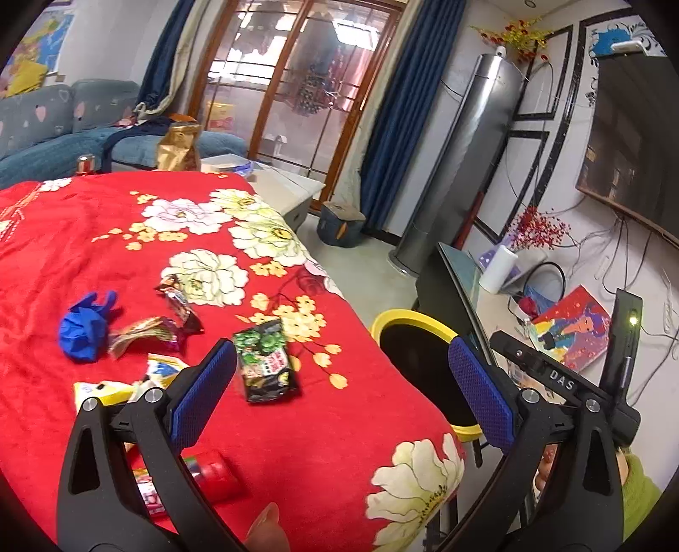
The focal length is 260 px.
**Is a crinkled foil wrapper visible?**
yes

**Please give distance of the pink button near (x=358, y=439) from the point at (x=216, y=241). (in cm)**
no pink button in view

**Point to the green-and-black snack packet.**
(x=265, y=364)

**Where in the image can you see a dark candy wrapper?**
(x=180, y=304)

